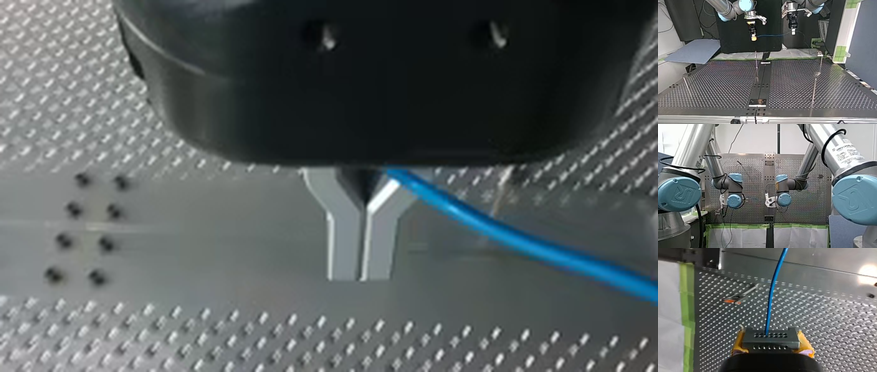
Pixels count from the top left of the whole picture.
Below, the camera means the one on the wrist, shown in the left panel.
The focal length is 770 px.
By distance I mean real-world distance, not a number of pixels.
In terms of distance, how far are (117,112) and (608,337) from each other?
1.376ft

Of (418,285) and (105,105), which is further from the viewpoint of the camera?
(105,105)

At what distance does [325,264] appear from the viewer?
1.824 feet

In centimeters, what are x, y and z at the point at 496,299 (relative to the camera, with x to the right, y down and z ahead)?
(11.9, 8.1, 54.4)

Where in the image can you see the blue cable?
(570, 264)

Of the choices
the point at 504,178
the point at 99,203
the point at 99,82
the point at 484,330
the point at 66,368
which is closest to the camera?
the point at 66,368

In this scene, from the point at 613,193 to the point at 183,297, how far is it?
34.4 cm

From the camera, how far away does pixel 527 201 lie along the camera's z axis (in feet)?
1.987

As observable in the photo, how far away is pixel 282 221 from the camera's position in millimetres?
578

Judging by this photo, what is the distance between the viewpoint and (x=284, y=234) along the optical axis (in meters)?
0.570

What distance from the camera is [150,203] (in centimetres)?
58.2

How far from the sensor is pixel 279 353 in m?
0.506

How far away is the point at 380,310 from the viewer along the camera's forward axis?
53.3cm

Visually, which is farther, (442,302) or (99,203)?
(99,203)

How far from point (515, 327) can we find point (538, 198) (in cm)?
12.3

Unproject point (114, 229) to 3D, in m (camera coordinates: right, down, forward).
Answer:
(-0.158, 0.032, 0.564)

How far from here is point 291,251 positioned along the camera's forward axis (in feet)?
1.838

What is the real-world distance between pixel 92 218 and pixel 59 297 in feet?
0.229
